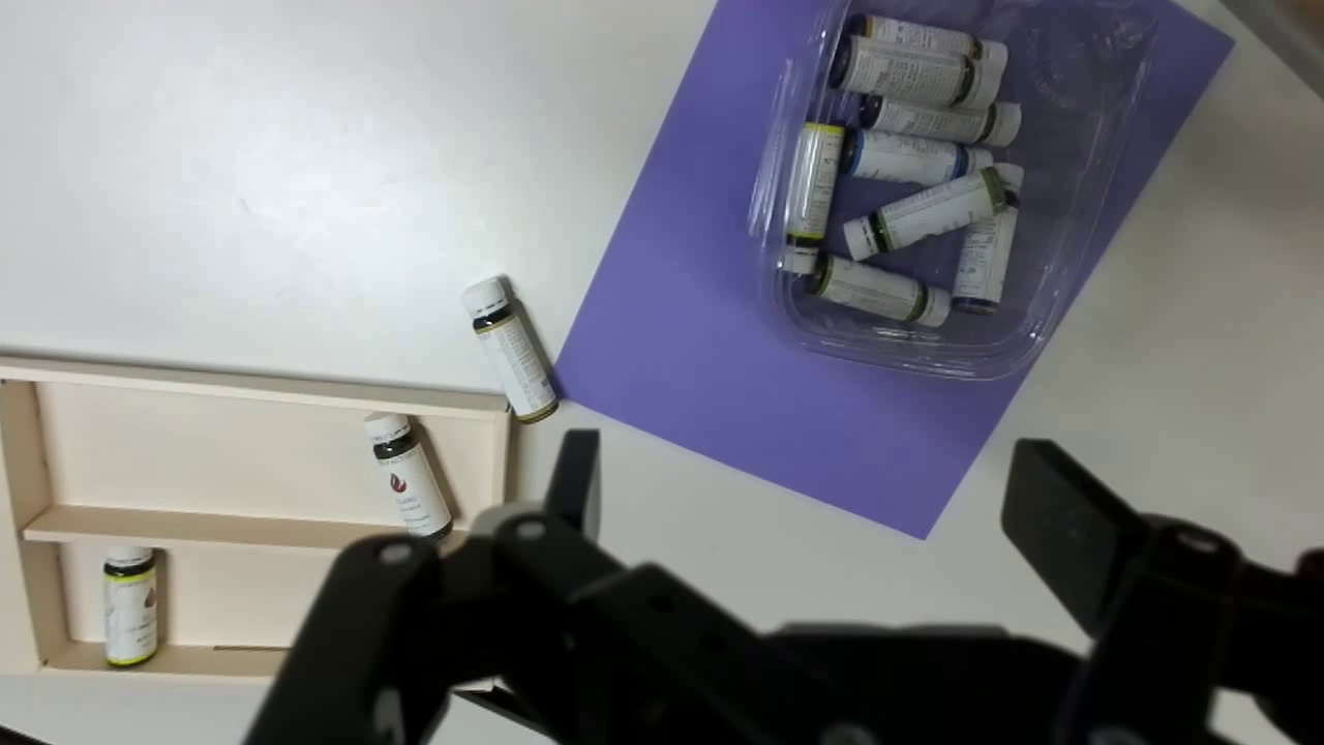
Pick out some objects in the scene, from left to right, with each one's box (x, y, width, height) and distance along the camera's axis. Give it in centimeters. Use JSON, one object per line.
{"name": "wooden tray", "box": [0, 357, 510, 323], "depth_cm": 43.2}
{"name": "small white-capped bottle", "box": [103, 546, 56, 121], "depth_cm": 42.2}
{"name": "small white-capped bottle", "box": [364, 412, 89, 128], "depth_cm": 41.1}
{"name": "small white-capped bottle", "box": [462, 277, 97, 146], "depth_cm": 39.7}
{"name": "purple paper sheet", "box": [556, 0, 676, 538], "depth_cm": 42.9}
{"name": "clear plastic container", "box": [750, 0, 404, 380], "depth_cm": 40.2}
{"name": "small white-capped bottle", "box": [786, 122, 59, 124], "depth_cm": 38.3}
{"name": "small white-capped bottle", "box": [806, 254, 145, 73], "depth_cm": 40.2}
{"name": "small white-capped bottle", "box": [829, 36, 172, 74], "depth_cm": 35.4}
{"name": "small white-capped bottle", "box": [842, 129, 152, 57], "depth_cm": 38.1}
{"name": "small white-capped bottle", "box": [843, 168, 163, 93], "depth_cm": 37.8}
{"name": "small white-capped bottle", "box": [845, 14, 165, 62], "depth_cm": 37.6}
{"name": "small white-capped bottle", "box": [860, 96, 163, 51], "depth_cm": 38.4}
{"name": "small white-capped bottle", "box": [953, 163, 71, 152], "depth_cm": 39.6}

